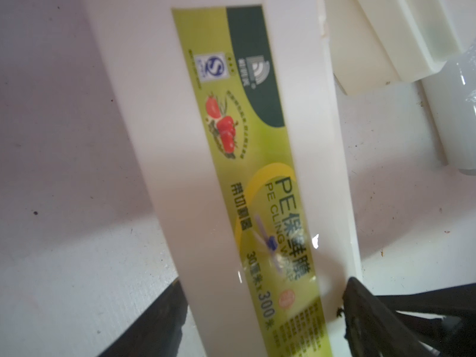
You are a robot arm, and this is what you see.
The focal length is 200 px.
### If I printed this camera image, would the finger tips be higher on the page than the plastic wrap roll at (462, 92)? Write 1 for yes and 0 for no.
0

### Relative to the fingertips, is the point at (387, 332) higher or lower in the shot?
lower

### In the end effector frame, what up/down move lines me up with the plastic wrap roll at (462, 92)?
up: 67 mm

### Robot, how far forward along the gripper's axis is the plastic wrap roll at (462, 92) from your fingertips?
155 mm

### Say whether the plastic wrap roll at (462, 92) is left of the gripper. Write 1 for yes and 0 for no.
0

